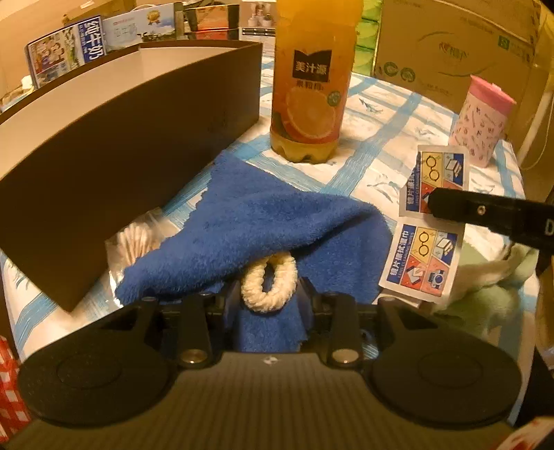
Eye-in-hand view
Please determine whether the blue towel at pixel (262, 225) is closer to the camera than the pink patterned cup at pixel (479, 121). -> Yep.
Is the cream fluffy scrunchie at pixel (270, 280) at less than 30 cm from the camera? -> Yep.
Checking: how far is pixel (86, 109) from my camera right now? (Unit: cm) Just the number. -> 30.7
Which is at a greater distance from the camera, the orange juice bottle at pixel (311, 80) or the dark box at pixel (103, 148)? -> orange juice bottle
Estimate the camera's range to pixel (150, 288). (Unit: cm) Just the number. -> 12.2
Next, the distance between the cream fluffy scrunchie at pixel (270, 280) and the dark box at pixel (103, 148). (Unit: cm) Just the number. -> 14.9
